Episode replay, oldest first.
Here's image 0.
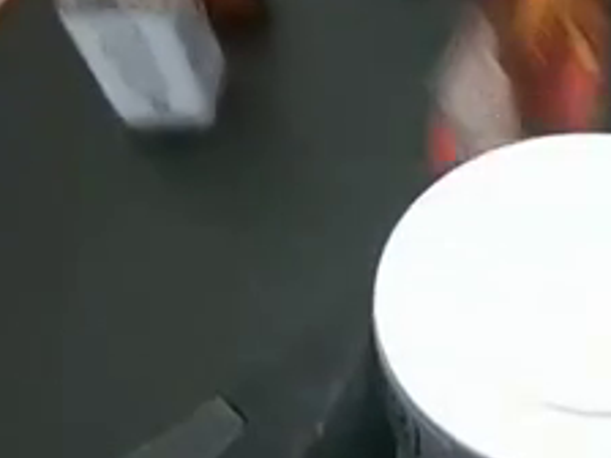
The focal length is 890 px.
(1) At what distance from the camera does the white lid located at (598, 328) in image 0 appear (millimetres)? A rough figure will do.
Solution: 83 millimeters
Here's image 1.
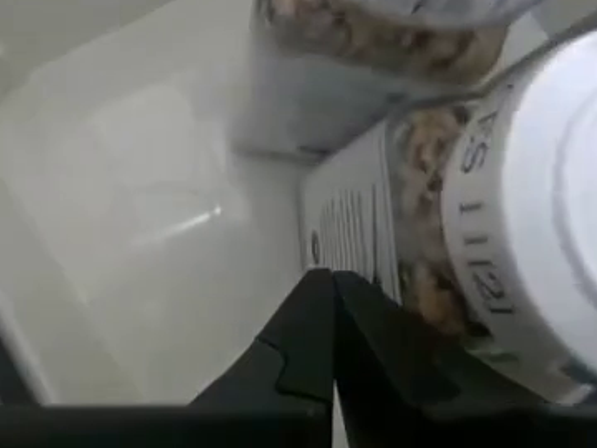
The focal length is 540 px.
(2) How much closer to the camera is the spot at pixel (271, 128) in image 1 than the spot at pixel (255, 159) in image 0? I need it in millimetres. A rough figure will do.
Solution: 267 millimeters
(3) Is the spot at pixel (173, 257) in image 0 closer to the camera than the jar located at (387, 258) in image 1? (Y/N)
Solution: N
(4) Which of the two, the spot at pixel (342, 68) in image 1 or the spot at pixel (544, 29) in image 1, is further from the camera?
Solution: The spot at pixel (544, 29) in image 1
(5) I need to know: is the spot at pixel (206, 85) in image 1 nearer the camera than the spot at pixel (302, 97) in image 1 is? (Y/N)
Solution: N
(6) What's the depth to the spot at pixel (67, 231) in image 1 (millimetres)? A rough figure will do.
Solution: 156 millimeters
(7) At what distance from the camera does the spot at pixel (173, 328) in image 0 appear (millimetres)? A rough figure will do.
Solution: 371 millimeters
